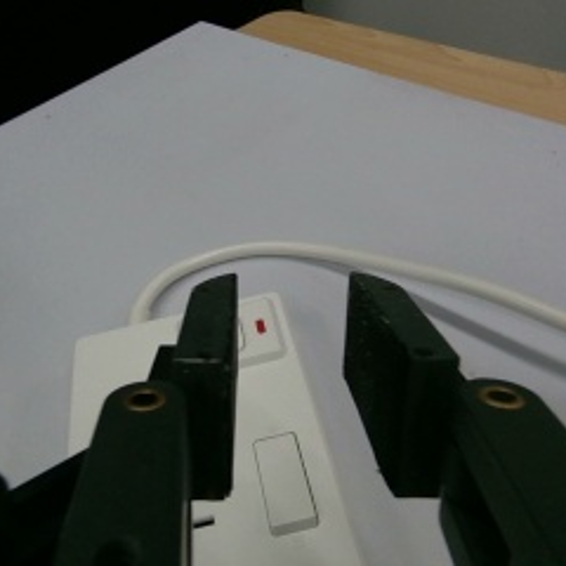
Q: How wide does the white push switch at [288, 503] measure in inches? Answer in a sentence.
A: Measured across, the white push switch at [288, 503] comes to 0.6 in.
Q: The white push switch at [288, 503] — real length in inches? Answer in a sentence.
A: The real-world length of the white push switch at [288, 503] comes to approximately 1.1 in.
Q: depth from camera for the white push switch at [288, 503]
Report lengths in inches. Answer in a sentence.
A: The camera's distance to the white push switch at [288, 503] comes out to 5.8 in.
